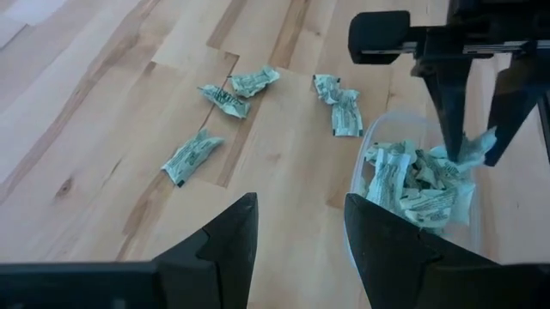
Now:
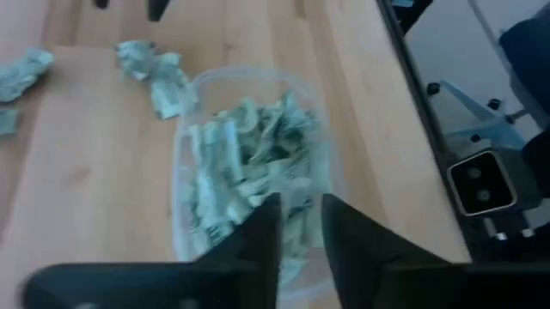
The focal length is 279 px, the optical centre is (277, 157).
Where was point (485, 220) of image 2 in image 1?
out of view
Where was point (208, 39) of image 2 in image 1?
[377, 85]
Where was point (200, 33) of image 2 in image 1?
[373, 78]
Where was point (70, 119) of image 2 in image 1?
[277, 118]
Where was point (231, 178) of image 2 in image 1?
[393, 192]
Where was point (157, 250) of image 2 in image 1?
[316, 226]
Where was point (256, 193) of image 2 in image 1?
[411, 209]
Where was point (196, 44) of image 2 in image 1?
[368, 86]
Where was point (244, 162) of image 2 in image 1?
[404, 184]
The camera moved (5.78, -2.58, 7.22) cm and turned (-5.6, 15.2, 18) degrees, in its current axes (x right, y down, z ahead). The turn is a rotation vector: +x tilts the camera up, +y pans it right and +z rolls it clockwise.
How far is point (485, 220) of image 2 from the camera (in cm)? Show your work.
Match in image 1: out of view, so can't triangulate
Depth ≈ 21.3 cm
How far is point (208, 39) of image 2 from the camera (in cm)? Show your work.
Match in image 1: (377, 85)
Lens distortion: small
Without the rotation = (377, 85) rotated by (5.6, -15.2, -18) degrees = (272, 43)
Disparity in x = 272 − 208 = 64 px
Pixels from centre = 272 − 277 = -5 px
Depth = (focal length × move right − pixels from centre × move ahead) ÷ disparity = (279 × 5.78 − (-5) × 7.22) ÷ 64 = (1612.62 − (-36.1)) ÷ 64 = 1648.72 ÷ 64 = 25.8 cm
